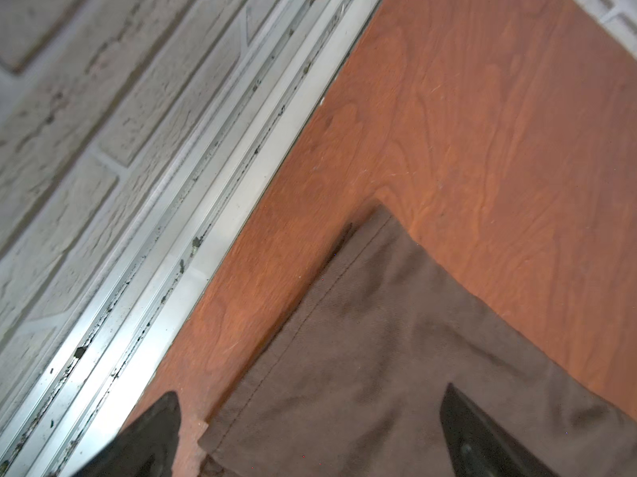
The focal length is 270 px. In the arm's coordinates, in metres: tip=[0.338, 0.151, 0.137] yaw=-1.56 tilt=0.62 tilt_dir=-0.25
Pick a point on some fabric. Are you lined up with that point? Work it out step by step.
Fabric: pixel (331, 409)
Going straight down, the gripper lands at: (281, 336)
Offset right in the image: about 0.041 m
Offset up in the image: about -0.055 m
Image right, in the arm's axes = (cos(yaw), sin(yaw)) = (cos(-1.56), sin(-1.56)) = (0.011, -1.000)
Image up, in the arm's axes = (-sin(yaw), cos(yaw)) = (1.000, 0.011)
Move = offset right * image right + offset up * image up = 0.041 * (0.011, -1.000) + (-0.055) * (1.000, 0.011) = (-0.055, -0.042) m
New position = tip + move = (0.338, 0.151) + (-0.055, -0.042) = (0.283, 0.109) m
Distance to move = sqrt((-0.055)^2 + (-0.042)^2) = 0.069 m
Lined up (within 0.02 m)? 0.069 >= 0.02, so no
